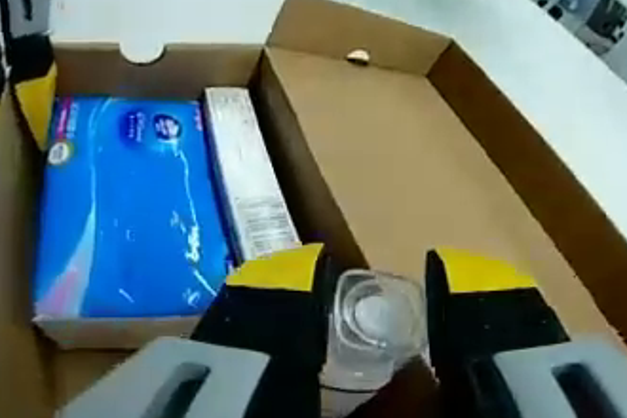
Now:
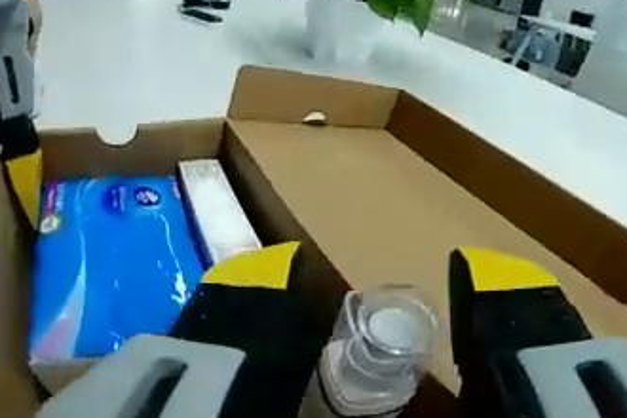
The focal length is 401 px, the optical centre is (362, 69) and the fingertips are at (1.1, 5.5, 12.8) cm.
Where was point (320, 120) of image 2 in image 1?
[363, 59]
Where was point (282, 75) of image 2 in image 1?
[331, 6]
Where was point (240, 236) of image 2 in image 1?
[262, 188]
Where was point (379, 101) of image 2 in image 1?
[426, 48]
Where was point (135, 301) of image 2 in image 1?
[147, 255]
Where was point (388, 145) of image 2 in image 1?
[426, 94]
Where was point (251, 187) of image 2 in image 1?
[279, 127]
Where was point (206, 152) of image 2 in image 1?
[236, 80]
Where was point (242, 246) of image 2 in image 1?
[263, 201]
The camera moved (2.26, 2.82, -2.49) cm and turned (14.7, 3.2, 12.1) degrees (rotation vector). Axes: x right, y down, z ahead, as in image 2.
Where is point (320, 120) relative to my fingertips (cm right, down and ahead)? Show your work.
Match in image 1: (363, 59)
Lens distortion: small
Without the rotation = (363, 59) rotated by (-14.7, -3.2, -12.1) degrees = (349, 165)
Shift in y = 165 - 120 = 45 px
Pixels from centre = 165 - 69 = 96 px
Depth = (focal length · move down - pixels from centre · move ahead) / shift = (401 · 2.82 - 96 · (-2.49)) / 45 = (1130.82 - (-239.04)) / 45 = 1369.86 / 45 = 30.4 cm
Right of the camera = (x - centre x) · depth / focal length = (320 - 362) · 30.4 / 401 = -3.2 cm
Down from the camera = (y - centre y) · depth / focal length = (120 - 69) · 30.4 / 401 = 3.9 cm
From the fingertips = (right, down, depth) - fingertips = (-3.2, 3.9, 30.4) - (1.1, 5.5, 12.8) = (-4.3, -1.6, 17.6) cm
Between the fingers? no
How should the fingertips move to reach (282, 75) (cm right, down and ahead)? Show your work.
Match in image 1: (331, 6)
Lens distortion: small
Without the rotation = (331, 6) rotated by (-14.7, -3.2, -12.1) degrees = (307, 119)
Shift in y = 119 - 75 = 44 px
Pixels from centre = 119 - 69 = 50 px
Depth = (focal length · move down - pixels from centre · move ahead) / shift = (401 · 2.82 - 50 · (-2.49)) / 44 = (1130.82 - (-124.5)) / 44 = 1255.32 / 44 = 28.5 cm
Right of the camera = (x - centre x) · depth / focal length = (282 - 362) · 28.5 / 401 = -5.7 cm
Down from the camera = (y - centre y) · depth / focal length = (75 - 69) · 28.5 / 401 = 0.4 cm
From the fingertips = (right, down, depth) - fingertips = (-5.7, 0.4, 28.5) - (1.1, 5.5, 12.8) = (-6.8, -5.1, 15.7) cm
Between the fingers? no
